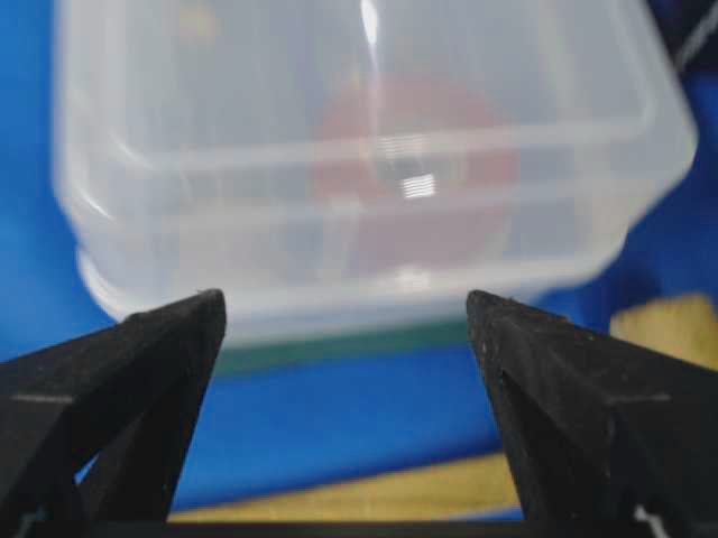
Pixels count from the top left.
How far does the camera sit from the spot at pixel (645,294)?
32.5 centimeters
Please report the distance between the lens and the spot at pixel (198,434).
28.6 centimeters
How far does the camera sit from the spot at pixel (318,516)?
26.2 centimeters
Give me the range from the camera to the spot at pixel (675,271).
33.1 centimeters
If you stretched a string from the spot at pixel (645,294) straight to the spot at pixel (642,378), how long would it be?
24.9 centimeters
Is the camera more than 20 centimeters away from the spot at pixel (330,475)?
Yes
